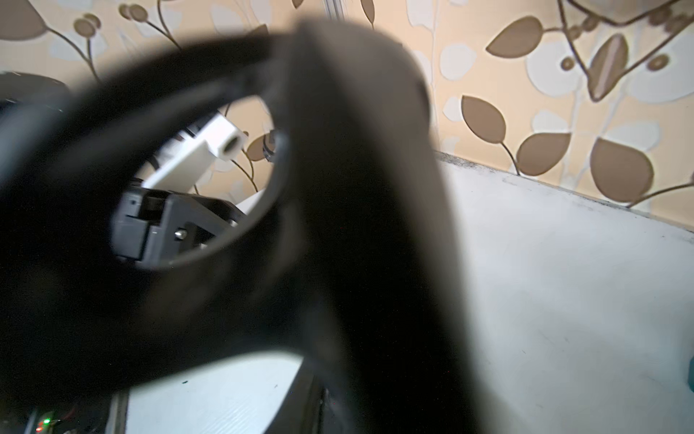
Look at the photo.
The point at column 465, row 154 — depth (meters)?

0.555m

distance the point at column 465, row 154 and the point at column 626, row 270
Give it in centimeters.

33.0cm

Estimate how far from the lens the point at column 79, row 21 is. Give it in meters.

0.448m

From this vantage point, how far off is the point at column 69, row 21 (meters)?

0.443m

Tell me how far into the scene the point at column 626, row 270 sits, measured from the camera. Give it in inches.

11.6in

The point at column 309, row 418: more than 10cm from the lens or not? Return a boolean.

false

